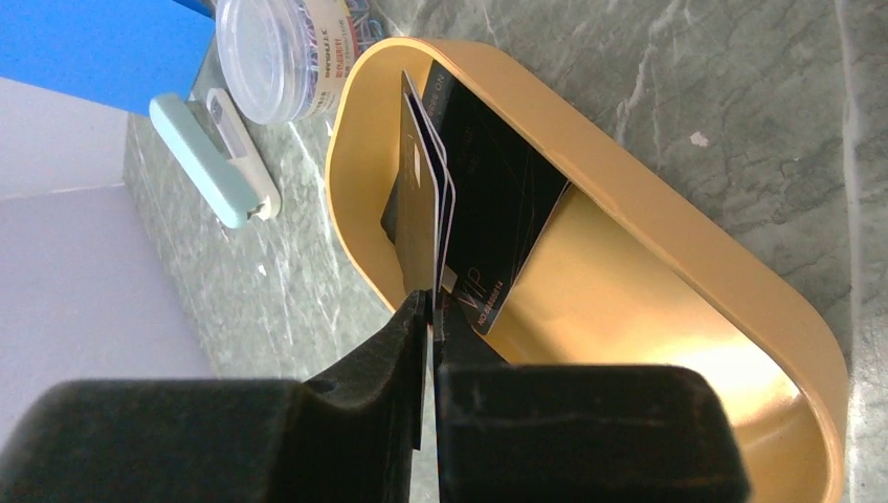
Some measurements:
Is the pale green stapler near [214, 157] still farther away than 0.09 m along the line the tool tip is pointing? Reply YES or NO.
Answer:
YES
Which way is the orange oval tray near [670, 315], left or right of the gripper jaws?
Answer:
I'd say right.
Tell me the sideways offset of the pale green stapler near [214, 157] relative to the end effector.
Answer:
Just about 15.8 cm left.
